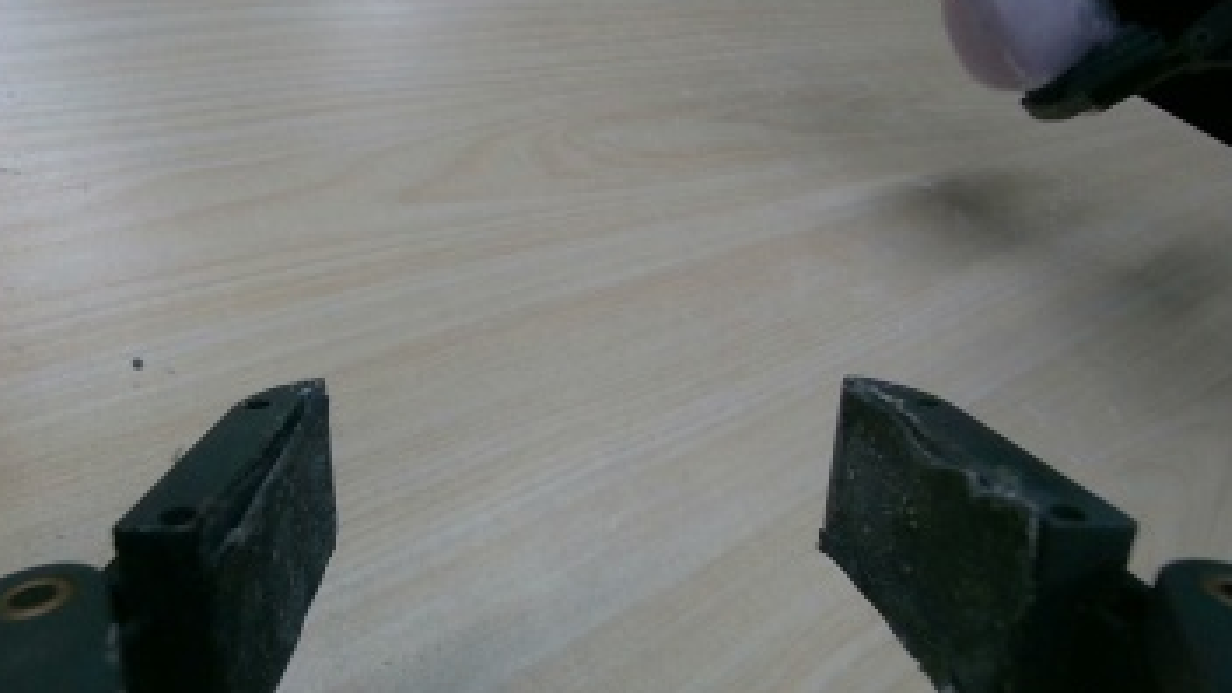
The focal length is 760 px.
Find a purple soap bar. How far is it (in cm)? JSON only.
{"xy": [1027, 19], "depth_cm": 24.5}
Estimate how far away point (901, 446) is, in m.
0.085
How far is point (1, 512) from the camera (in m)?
0.135
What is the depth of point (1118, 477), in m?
0.219
